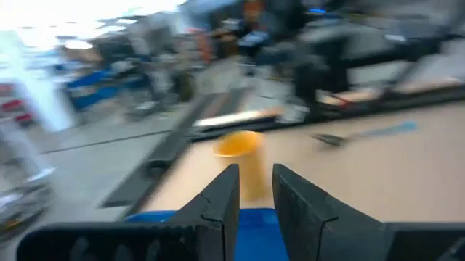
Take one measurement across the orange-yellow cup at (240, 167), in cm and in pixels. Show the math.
Real size ≈ 12.2 cm
Edge pixels: (237, 132), (243, 198)
Apparent size = sqrt((243 - 237)^2 + (198 - 132)^2) = 66 px
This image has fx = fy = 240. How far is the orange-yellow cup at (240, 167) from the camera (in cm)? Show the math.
Distance from the camera = focal length * real size / apparent size = 240 * 12.2 / 66 = 44.4 cm
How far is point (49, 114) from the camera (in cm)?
426.0
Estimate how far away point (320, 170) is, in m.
0.445
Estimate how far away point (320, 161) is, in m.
0.470
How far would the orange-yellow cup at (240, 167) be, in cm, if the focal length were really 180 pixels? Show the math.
Distance from the camera = focal length * real size / apparent size = 180 * 12.2 / 66 = 33.3 cm
